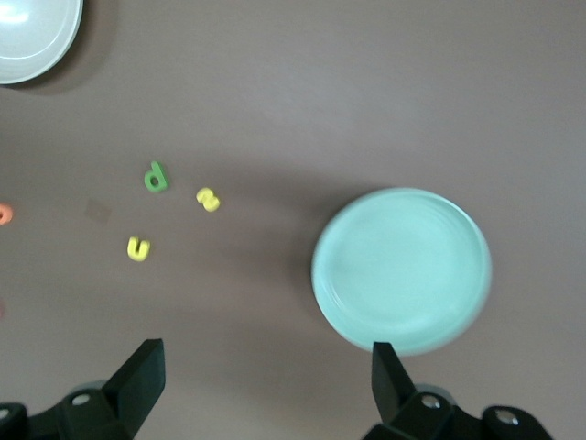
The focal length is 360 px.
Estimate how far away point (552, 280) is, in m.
0.42
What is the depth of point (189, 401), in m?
0.48
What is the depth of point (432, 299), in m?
0.42
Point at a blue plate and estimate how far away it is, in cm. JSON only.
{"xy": [401, 270], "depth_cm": 41.8}
